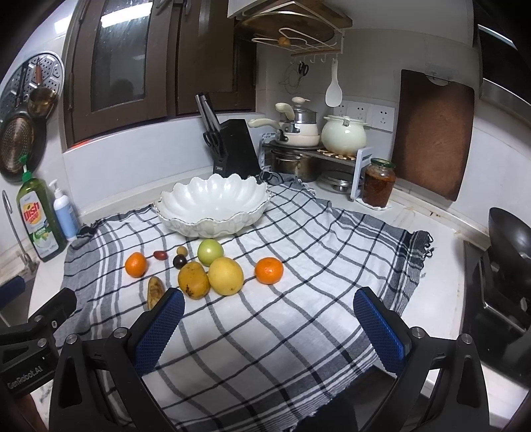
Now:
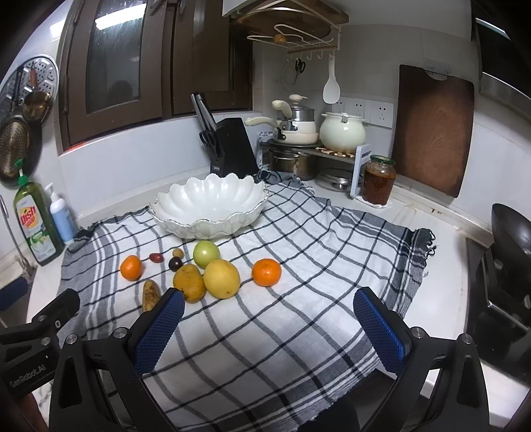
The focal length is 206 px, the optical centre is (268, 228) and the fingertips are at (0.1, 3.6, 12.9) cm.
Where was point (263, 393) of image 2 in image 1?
[264, 388]
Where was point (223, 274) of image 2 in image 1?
[227, 271]
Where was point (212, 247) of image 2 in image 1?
[216, 246]
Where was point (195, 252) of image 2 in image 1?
[199, 250]
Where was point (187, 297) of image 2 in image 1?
[191, 293]
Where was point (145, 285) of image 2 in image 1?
[150, 282]
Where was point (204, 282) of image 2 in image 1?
[208, 279]
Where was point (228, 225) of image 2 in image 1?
[232, 224]
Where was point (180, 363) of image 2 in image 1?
[185, 358]
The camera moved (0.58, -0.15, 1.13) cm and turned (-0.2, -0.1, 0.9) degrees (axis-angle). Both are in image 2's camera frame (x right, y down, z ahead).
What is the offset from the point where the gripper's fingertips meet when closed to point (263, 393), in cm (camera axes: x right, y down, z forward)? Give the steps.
In image 1: (264, 388)
Lens distortion: too large to triangulate
Estimated depth ≈ 18.3 cm
Right of the camera ≈ -0.6 cm
Down from the camera ≈ 19.3 cm
From the fingertips = (right, down, depth) - fingertips = (-0.6, 19.3, 18.3) - (0.1, 3.6, 12.9) = (-0.7, 15.7, 5.4) cm
Between the fingers? no
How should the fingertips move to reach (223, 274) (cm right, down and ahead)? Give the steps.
In image 1: (227, 271)
Lens distortion: small
With the camera's turn undone = (227, 271) rotated by (0.2, 0.1, -0.9) degrees = (228, 271)
Shift in x = 228 - 223 = 5 px, too small to triangulate
Estimated depth ≈ 27.6 cm
Right of the camera ≈ -6.3 cm
Down from the camera ≈ 6.3 cm
From the fingertips = (right, down, depth) - fingertips = (-6.3, 6.3, 27.6) - (0.1, 3.6, 12.9) = (-6.4, 2.7, 14.7) cm
Between the fingers? no
